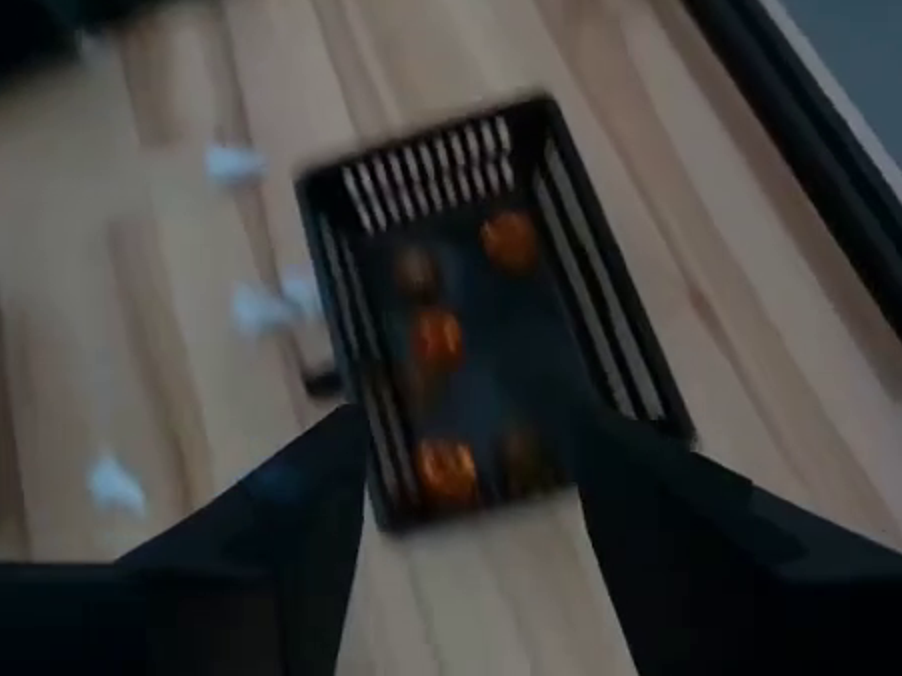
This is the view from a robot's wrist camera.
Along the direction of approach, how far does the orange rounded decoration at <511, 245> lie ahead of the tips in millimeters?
194 millimeters

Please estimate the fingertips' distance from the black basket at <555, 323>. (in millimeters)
190 millimeters

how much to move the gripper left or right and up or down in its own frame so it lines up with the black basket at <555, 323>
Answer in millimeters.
55 millimeters right, 48 millimeters down

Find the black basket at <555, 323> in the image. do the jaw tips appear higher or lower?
lower

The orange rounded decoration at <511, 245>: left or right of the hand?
right

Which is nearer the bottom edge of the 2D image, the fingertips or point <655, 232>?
the fingertips

